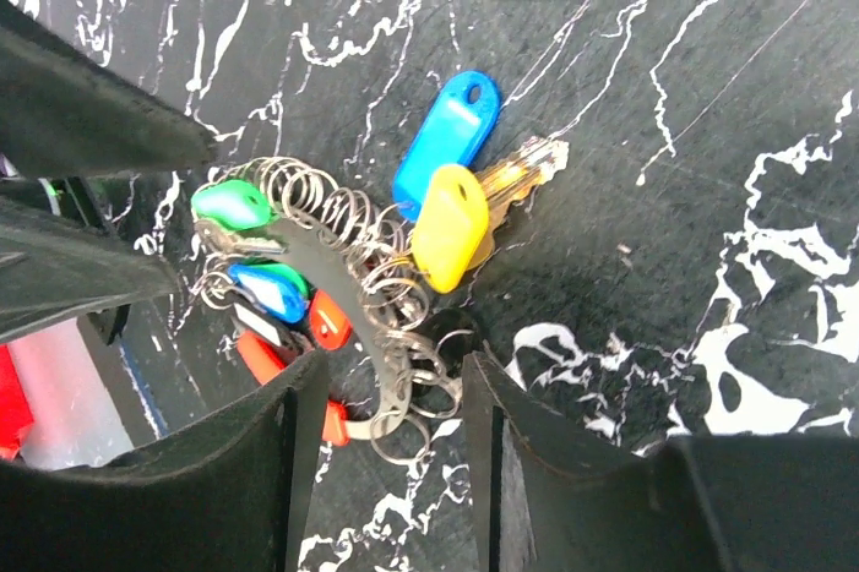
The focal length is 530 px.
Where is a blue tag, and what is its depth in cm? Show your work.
Location: (463, 113)
Endpoints: (404, 217), (486, 75)
Apparent size = √((486 - 404)² + (217 - 75)²) = 164 px
Physical size ≈ 5.1 cm
Distance from the camera = focal length × physical size / apparent size = 530 × 5.1 / 164 = 16.5 cm
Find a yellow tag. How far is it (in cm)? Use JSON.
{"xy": [452, 221], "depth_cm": 14.7}
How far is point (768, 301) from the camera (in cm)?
11.9
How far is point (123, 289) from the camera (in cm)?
14.6
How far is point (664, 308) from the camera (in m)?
0.134
